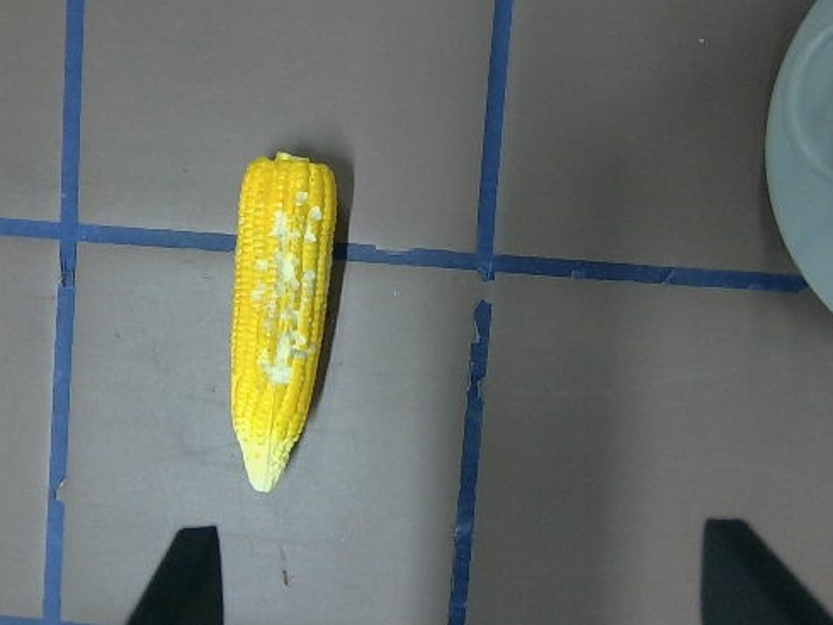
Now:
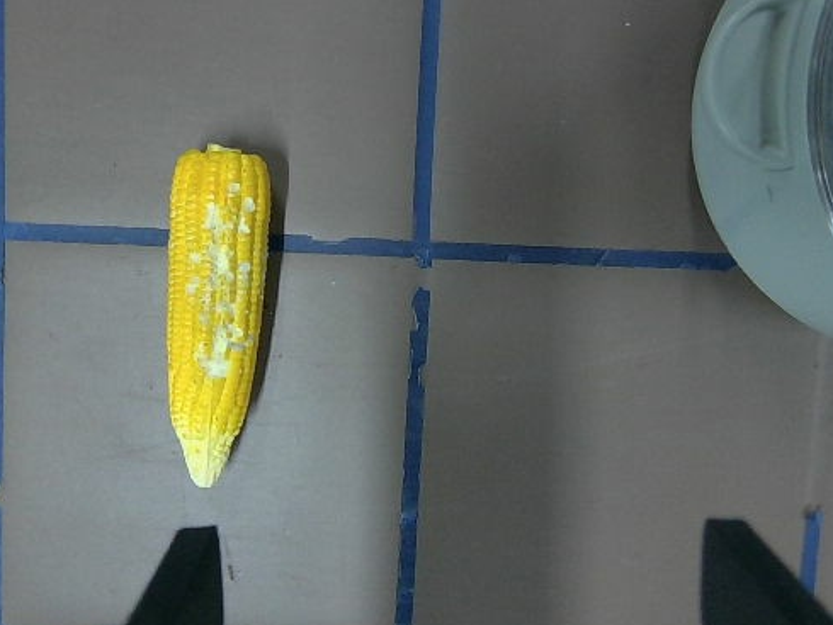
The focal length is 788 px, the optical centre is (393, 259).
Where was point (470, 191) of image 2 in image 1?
[535, 204]
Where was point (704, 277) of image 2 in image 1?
[774, 299]
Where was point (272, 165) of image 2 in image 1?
[339, 174]
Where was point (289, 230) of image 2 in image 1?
[353, 239]
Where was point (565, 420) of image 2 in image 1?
[625, 439]
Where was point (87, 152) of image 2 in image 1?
[158, 157]
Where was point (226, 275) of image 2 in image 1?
[292, 283]
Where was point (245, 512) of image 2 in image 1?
[301, 517]
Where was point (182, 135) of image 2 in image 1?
[252, 142]
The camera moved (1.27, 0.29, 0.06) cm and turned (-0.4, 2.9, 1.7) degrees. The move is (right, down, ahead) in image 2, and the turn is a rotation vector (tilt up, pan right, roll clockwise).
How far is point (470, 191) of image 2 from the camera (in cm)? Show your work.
Same point in image 1: (535, 204)
Lens distortion: small
Without the rotation = (535, 204) rotated by (0.4, -2.9, -1.7) degrees = (492, 195)
Shift in x = 492 - 470 = 22 px
Pixels from centre = 492 - 393 = 99 px
Depth = (focal length * move right - pixels from centre * move ahead) / shift = (788 * 1.27 - 99 * 0.06) / 22 = (1000.76 - 5.94) / 22 = 994.82 / 22 = 45.2 cm
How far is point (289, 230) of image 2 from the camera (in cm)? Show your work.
Same point in image 1: (353, 239)
Lens distortion: small
Without the rotation = (353, 239) rotated by (0.4, -2.9, -1.7) degrees = (312, 235)
Shift in x = 312 - 289 = 23 px
Pixels from centre = 312 - 393 = -81 px
Depth = (focal length * move right - pixels from centre * move ahead) / shift = (788 * 1.27 - (-81) * 0.06) / 23 = (1000.76 - (-4.86)) / 23 = 1005.62 / 23 = 43.7 cm
